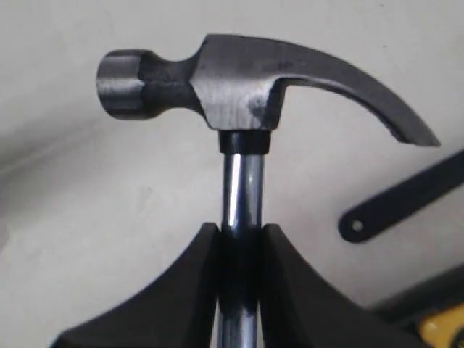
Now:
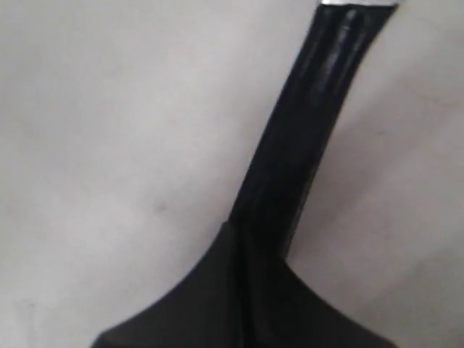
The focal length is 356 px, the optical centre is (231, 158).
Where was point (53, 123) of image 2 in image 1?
[192, 113]
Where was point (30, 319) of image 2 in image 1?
[140, 199]
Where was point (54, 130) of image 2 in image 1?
[191, 116]
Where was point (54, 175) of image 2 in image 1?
[183, 135]
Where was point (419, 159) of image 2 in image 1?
[342, 177]
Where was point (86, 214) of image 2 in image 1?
[190, 157]
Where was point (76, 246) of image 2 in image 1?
[180, 170]
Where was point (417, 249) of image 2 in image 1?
[331, 215]
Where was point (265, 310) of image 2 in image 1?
on the gripper
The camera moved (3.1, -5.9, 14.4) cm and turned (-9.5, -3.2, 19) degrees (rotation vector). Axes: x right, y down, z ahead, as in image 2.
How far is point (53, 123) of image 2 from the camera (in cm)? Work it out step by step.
In image 1: (192, 113)
Lens distortion: small
Without the rotation = (192, 113) rotated by (9.5, 3.2, -19) degrees = (188, 65)
Parallax in x = 188 − 53 = 135 px
Pixels from centre = 188 − 231 = -43 px
Depth = (focal length × move right − pixels from centre × move ahead) ÷ parallax = (356 × 3.1 − (-43) × 14.4) ÷ 135 = (1103.6 − (-619.2)) ÷ 135 = 1722.8 ÷ 135 = 12.8 cm
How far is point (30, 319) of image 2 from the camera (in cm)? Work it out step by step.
In image 1: (140, 199)
Lens distortion: small
Without the rotation = (140, 199) rotated by (9.5, 3.2, -19) degrees = (170, 164)
Parallax in y = 164 − 319 = -155 px
Pixels from centre = 164 − 158 = 6 px
Depth = (focal length × move down − pixels from centre × move ahead) ÷ parallax = (356 × (-5.9) − 6 × 14.4) ÷ (-155) = (-2100.4 − 86.4) ÷ (-155) = -2186.8 ÷ (-155) = 14.1 cm
